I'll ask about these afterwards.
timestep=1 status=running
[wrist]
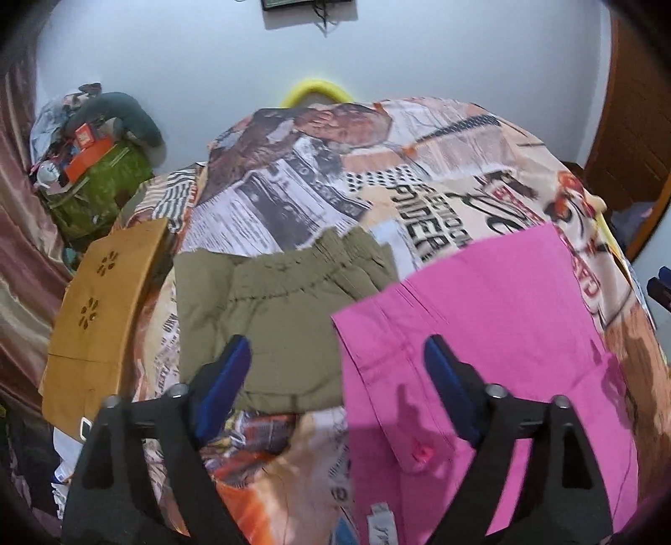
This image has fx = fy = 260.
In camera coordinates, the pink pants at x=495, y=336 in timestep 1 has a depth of 18.6 centimetres.
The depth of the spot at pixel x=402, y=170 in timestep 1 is 43.0 centimetres.
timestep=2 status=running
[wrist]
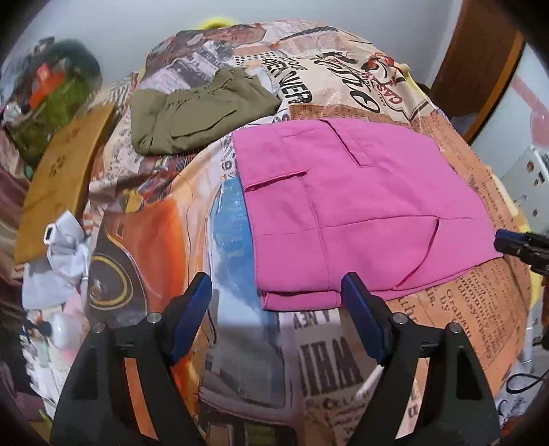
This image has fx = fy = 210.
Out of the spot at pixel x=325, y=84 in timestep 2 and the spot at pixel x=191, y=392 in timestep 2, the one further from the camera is the spot at pixel x=325, y=84 in timestep 2.
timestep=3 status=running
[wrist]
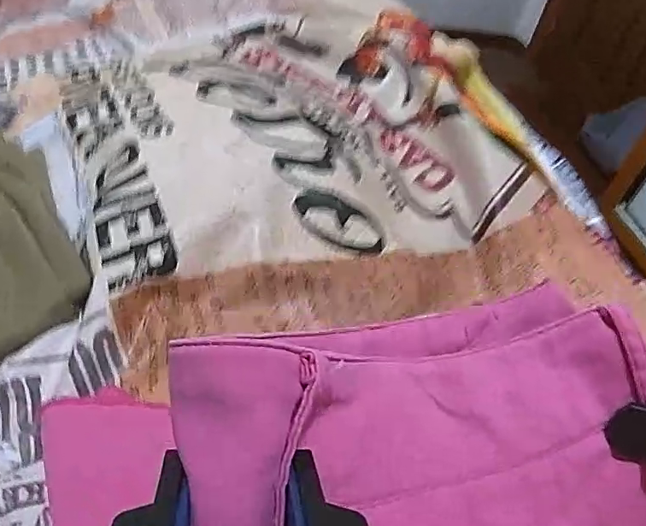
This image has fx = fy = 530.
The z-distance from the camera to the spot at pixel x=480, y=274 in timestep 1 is 21.8 centimetres.
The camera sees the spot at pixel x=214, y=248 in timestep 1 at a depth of 36.4 centimetres.
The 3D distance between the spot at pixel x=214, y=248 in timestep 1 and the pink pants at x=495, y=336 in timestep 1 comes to 37.9 centimetres.
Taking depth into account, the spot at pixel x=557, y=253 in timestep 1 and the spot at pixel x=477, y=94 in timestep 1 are 137.7 centimetres apart.
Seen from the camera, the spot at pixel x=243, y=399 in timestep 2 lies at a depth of 8.7 centimetres.
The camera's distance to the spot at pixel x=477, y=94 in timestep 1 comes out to 105.1 centimetres.
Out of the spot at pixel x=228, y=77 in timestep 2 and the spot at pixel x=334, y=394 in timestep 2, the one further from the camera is the spot at pixel x=228, y=77 in timestep 2.
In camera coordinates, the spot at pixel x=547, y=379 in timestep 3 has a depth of 16.8 centimetres.
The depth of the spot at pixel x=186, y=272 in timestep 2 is 17.3 centimetres.
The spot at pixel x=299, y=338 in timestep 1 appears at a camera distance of 25.4 centimetres.
